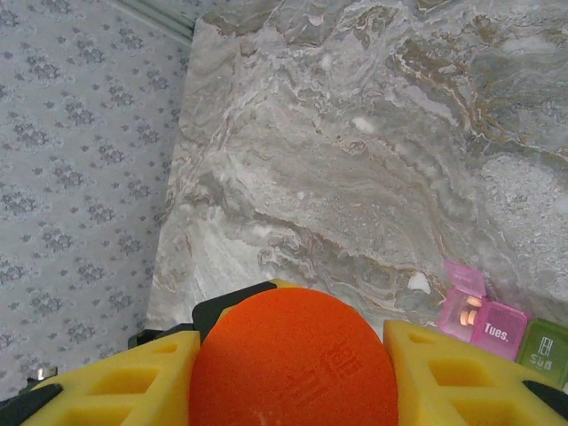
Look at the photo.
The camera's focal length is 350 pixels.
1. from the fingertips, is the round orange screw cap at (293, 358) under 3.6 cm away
yes
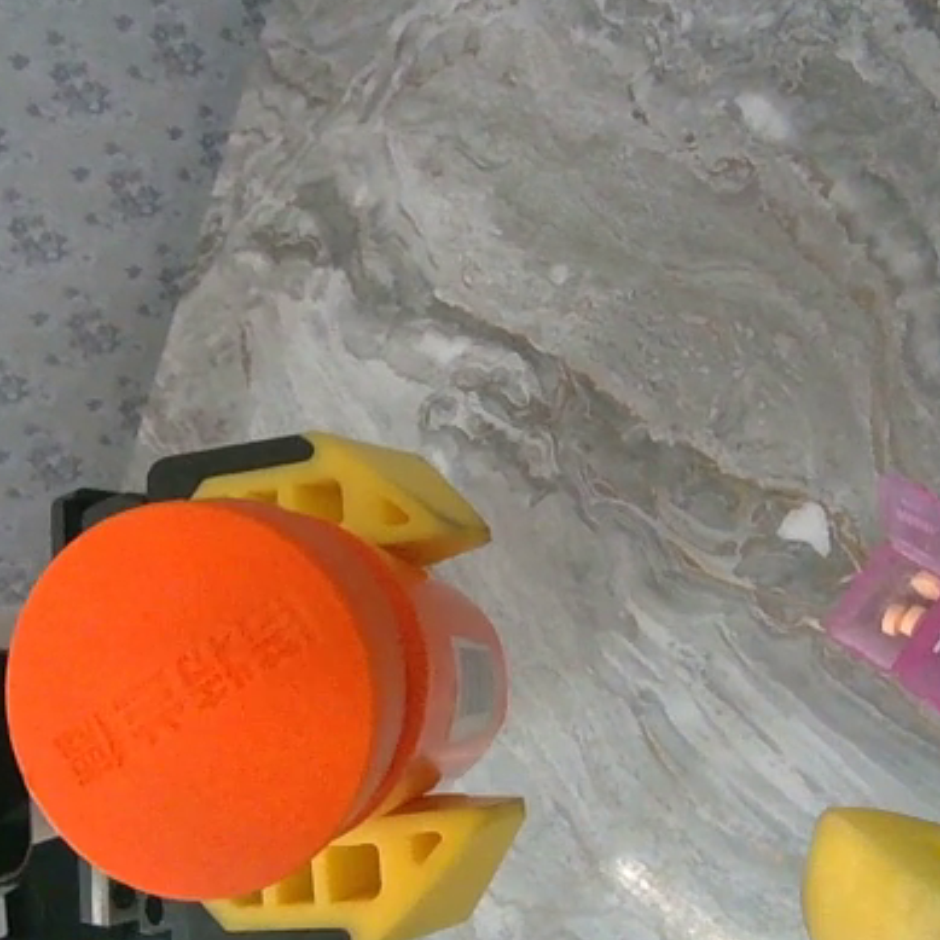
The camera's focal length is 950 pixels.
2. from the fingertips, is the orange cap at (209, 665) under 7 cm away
yes
